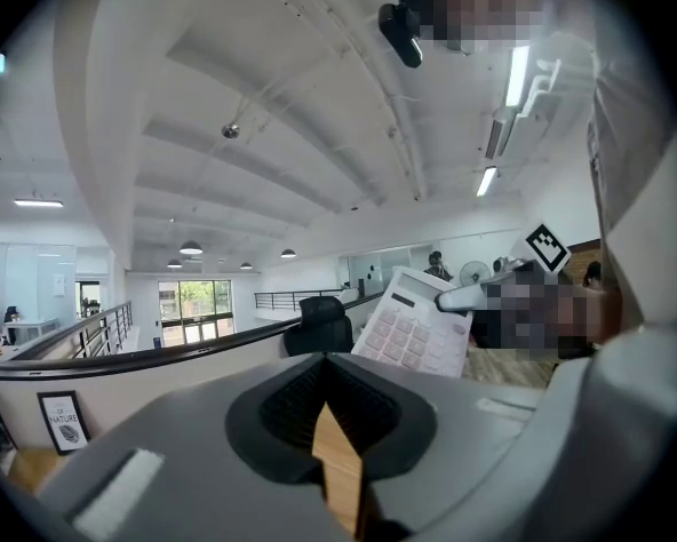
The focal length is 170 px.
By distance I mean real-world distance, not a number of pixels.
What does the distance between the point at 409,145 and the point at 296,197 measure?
10.268ft

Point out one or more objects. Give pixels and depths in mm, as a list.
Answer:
- calculator (413, 337): 168 mm

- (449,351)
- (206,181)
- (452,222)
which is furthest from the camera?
(452,222)

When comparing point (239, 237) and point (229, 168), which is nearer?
point (229, 168)

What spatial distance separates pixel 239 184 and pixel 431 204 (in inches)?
203.43

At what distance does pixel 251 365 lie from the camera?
2.209 feet

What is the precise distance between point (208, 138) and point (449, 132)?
4.07 meters

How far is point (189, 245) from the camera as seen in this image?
287.4cm

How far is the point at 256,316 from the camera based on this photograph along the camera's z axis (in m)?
6.31

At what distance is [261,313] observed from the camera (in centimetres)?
625.0

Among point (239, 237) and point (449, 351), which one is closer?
point (449, 351)

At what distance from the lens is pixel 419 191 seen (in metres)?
4.09

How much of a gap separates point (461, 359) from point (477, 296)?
0.07 meters

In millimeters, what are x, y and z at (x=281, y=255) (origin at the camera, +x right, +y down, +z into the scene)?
(-1839, -508, 5409)

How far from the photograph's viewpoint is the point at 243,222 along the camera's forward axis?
502.8cm

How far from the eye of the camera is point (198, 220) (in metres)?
3.96

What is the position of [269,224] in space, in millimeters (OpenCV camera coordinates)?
(-2399, -1629, 5623)

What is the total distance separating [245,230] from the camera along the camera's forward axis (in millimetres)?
5296
